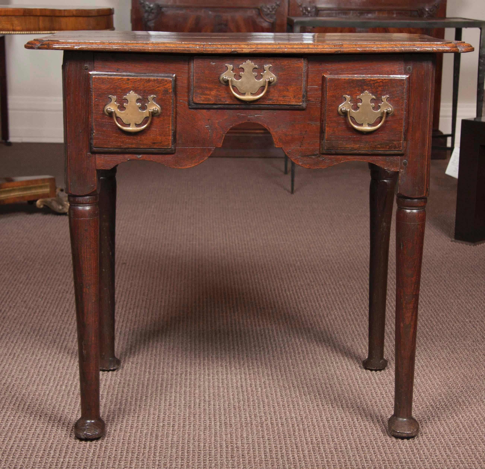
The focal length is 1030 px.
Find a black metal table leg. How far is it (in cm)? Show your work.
Location: (455, 87)
Edges: (452, 148), (458, 27)
Size in pixels = sqrt((458 - 452)^2 + (148 - 27)^2) = 121 px
True size: about 57.0 cm
Distance = focal length * true size / size in pixels = 1030 * 57.0 / 121 = 485.2 cm
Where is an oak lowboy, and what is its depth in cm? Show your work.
Location: (298, 116)
Edges: (67, 147), (426, 154)
Size in pixels = sqrt((426 - 67)^2 + (154 - 147)^2) = 359 px
True size: about 70.0 cm
Distance = focal length * true size / size in pixels = 1030 * 70.0 / 359 = 200.8 cm
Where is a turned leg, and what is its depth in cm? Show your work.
Location: (86, 309)
Edges: (82, 197), (90, 437)
Size in pixels = sqrt((90 - 82)^2 + (437 - 197)^2) = 240 px
True size: about 48.7 cm
Distance = focal length * true size / size in pixels = 1030 * 48.7 / 240 = 209.0 cm
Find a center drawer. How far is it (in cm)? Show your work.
Location: (247, 83)
Edges: (189, 82), (306, 83)
Size in pixels = sqrt((306 - 189)^2 + (83 - 82)^2) = 117 px
True size: about 22.5 cm
Distance = focal length * true size / size in pixels = 1030 * 22.5 / 117 = 198.1 cm
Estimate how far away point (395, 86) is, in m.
1.999
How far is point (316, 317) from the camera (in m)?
2.783
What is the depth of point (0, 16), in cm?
298.0
